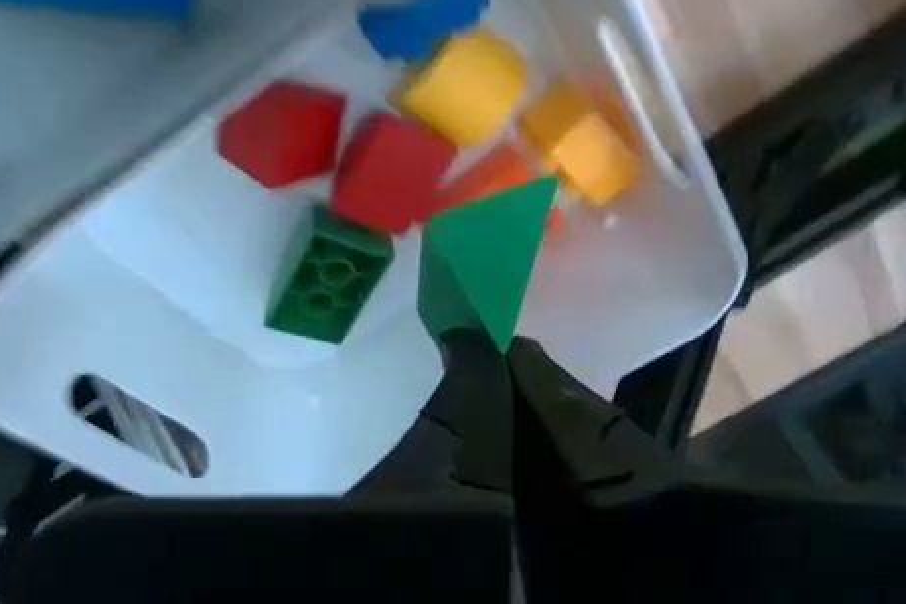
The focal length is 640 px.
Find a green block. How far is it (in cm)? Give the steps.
Location: (338, 259)
Endpoints: (285, 262), (368, 299)
Span in pixels = sqrt((368 - 285)**2 + (299 - 262)**2) = 91 px
Physical span ~ 3.3 cm
Depth = focal length * physical span / span in pixels = 640 * 3.3 / 91 = 23.2 cm
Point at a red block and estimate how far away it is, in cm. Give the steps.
Location: (281, 133)
Endpoints: (266, 185), (291, 81)
Span in pixels = sqrt((291 - 266)**2 + (185 - 81)**2) = 107 px
Physical span ~ 3.5 cm
Depth = focal length * physical span / span in pixels = 640 * 3.5 / 107 = 20.9 cm
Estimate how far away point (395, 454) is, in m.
0.066
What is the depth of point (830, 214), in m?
0.266
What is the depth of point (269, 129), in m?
0.205
